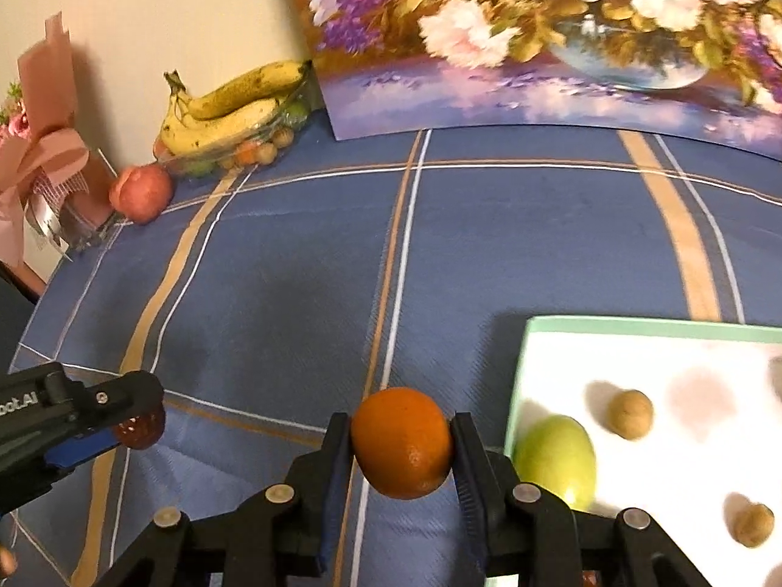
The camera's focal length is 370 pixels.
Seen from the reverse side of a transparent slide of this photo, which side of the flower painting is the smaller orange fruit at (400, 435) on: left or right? Right.
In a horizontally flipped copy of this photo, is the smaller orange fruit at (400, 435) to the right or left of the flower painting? Right.
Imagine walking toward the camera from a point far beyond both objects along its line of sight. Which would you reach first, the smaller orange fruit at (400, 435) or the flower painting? The flower painting.
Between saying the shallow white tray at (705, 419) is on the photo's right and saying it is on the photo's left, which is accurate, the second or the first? The first.
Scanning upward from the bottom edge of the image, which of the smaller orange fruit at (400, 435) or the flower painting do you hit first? The smaller orange fruit.
